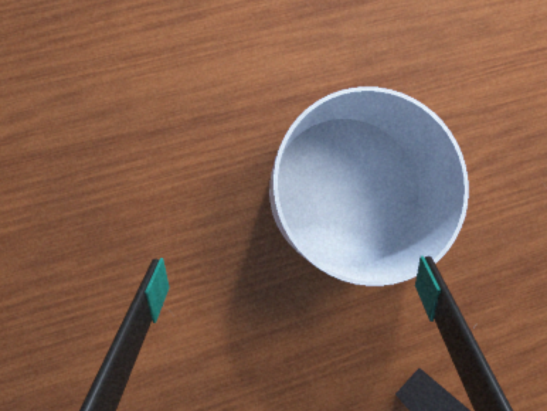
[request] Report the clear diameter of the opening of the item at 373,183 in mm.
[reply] 102
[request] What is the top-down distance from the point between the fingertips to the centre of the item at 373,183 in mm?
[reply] 63
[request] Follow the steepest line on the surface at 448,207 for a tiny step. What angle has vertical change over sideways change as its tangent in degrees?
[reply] 90
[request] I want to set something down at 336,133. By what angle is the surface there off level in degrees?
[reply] 0
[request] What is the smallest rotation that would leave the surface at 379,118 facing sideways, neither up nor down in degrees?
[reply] 2
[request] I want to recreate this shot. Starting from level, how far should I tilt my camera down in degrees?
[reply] 85
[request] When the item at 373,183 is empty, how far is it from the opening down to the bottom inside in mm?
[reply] 53
